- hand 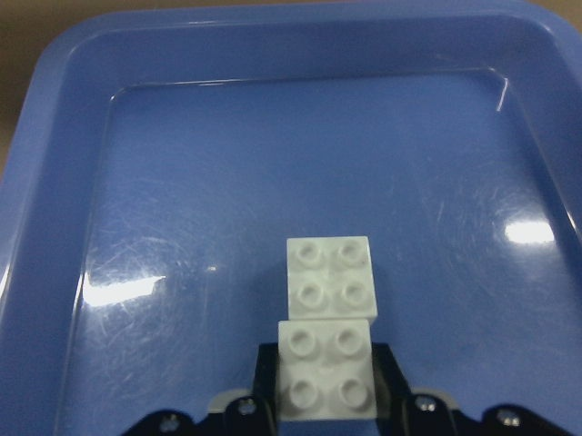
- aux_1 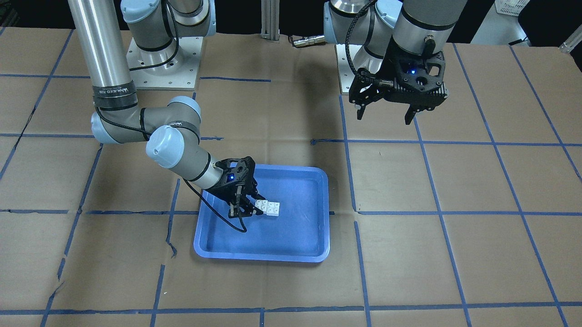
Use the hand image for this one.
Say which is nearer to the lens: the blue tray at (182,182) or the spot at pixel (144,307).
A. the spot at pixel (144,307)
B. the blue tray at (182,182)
A.
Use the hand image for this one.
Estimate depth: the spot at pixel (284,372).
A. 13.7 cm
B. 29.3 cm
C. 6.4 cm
A.
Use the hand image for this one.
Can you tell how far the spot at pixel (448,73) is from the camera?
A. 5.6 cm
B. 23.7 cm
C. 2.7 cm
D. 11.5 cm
B.
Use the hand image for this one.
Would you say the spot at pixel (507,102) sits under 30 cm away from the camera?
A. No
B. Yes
B.
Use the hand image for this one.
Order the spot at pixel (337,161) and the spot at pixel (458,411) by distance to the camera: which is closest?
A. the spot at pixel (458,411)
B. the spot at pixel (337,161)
A.
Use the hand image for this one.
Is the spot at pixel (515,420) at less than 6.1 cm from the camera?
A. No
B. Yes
A.
